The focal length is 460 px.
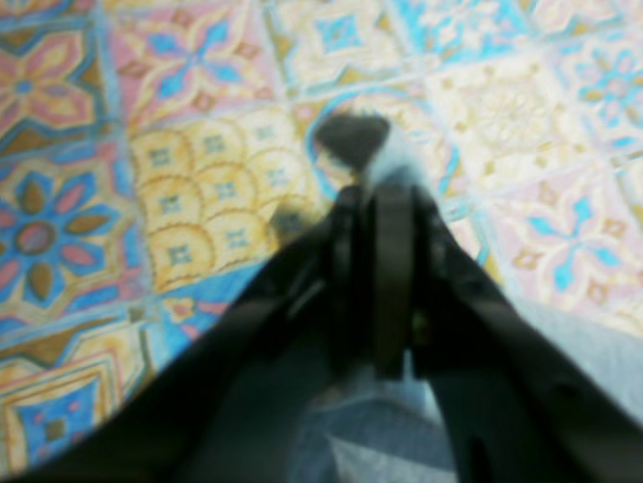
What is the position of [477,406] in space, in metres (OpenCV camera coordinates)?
(0.026, 0.028, 0.074)

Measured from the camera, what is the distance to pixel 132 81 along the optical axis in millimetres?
279

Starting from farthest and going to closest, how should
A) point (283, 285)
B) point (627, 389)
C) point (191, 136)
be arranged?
point (191, 136) > point (627, 389) > point (283, 285)

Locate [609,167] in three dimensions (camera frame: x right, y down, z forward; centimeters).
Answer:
(18.0, -4.6, 26.2)

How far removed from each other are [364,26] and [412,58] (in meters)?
0.039

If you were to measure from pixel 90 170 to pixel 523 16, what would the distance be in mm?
297

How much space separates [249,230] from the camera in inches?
9.61

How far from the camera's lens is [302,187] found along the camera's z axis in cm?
25.3

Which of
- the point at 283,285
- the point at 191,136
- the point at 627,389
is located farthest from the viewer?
the point at 191,136

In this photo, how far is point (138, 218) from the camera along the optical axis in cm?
24.7

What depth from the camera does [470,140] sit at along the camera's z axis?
268mm

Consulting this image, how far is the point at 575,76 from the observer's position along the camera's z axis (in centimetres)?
28.9

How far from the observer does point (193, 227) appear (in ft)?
0.803

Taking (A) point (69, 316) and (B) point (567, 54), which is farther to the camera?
(B) point (567, 54)

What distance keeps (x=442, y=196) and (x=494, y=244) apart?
4.0 cm

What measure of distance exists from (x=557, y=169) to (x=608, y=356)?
0.115 metres

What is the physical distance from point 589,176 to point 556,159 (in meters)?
0.022

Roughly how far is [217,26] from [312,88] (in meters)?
0.074

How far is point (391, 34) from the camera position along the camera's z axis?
0.298 metres

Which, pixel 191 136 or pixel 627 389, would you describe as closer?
pixel 627 389

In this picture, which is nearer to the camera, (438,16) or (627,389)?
(627,389)

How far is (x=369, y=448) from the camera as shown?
192 millimetres

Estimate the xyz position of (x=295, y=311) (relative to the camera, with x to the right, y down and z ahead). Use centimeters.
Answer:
(-0.4, 1.3, 8.2)
